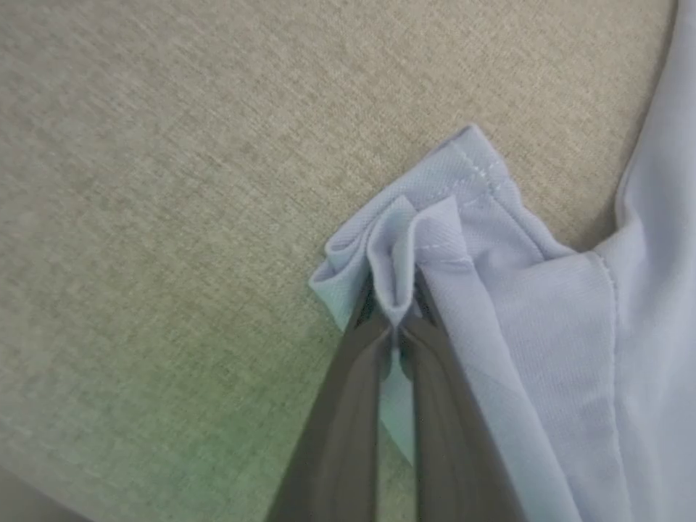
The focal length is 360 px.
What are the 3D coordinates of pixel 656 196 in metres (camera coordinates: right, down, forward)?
(0.128, -0.027, 0.131)

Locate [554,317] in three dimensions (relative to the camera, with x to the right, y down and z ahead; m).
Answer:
(0.072, 0.020, 0.117)

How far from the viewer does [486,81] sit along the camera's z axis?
0.11 m

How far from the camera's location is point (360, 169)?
10.3cm

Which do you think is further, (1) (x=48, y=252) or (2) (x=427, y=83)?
(2) (x=427, y=83)

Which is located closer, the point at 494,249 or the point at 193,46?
the point at 193,46

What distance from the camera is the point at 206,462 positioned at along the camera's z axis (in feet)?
0.32

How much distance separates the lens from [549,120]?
0.389ft

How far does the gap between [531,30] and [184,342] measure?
6.15 inches

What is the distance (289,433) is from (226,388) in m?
0.02

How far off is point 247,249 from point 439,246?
56 mm

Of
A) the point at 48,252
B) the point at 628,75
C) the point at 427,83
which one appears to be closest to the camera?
the point at 48,252

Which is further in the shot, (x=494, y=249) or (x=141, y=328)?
(x=494, y=249)

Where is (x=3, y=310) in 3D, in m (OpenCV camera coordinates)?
(-0.082, 0.012, 0.089)

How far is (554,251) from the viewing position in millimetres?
120

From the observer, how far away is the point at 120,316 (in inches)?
3.63

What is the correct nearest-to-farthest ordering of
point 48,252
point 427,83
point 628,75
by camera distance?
point 48,252, point 427,83, point 628,75

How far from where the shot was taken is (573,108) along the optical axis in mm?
122

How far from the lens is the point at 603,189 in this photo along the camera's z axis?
12.0 cm

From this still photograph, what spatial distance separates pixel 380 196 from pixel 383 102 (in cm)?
3.0

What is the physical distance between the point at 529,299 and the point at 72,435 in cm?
13.8

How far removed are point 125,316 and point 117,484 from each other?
1.77 inches

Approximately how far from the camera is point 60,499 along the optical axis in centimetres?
9.5
